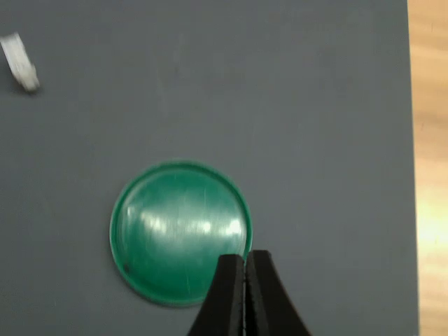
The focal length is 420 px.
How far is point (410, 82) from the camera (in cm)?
32.4
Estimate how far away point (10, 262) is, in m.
0.25
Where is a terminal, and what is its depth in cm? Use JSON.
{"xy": [19, 64], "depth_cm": 26.7}
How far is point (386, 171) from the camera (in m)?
0.30
